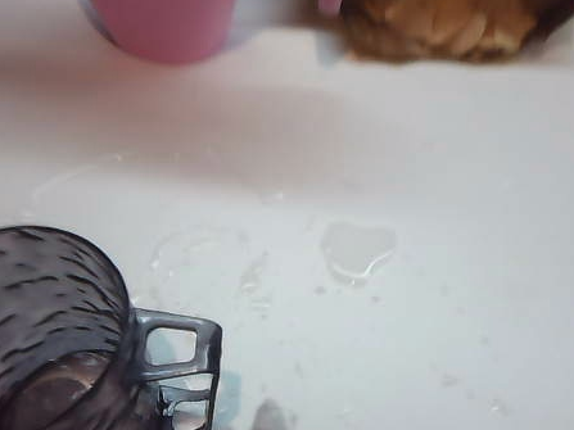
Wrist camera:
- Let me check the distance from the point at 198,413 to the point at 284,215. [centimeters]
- 12.0 centimeters
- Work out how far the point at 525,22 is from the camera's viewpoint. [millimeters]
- 415 millimeters
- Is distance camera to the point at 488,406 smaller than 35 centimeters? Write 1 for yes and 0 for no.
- 1
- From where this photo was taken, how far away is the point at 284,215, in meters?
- 0.331 meters
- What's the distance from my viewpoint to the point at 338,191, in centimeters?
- 34.2 centimeters
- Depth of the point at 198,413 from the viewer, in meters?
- 0.262 meters
